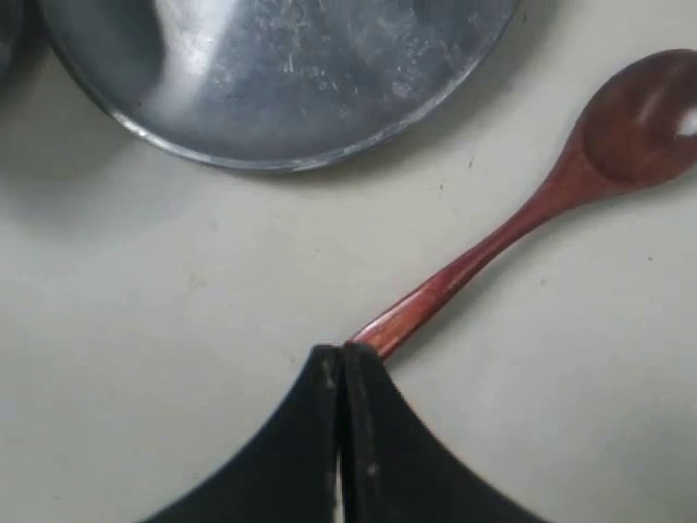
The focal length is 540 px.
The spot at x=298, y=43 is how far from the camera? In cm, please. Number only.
21.2
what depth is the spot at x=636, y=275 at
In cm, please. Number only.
19.8
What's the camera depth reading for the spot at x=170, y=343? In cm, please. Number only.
22.2
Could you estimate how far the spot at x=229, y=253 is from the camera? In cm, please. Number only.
21.9
